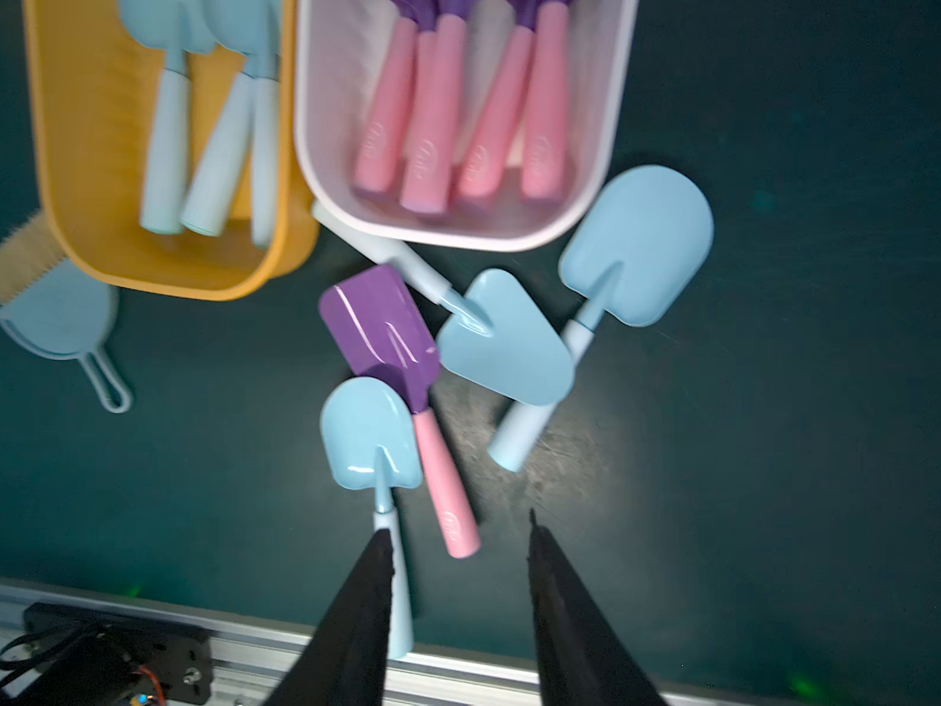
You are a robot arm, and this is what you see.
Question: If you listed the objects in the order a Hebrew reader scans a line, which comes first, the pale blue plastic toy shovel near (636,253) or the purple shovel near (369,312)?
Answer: the pale blue plastic toy shovel

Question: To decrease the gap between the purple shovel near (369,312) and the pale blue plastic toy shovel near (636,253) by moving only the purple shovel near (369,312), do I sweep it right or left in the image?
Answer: right

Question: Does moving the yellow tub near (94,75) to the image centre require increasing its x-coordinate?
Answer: yes

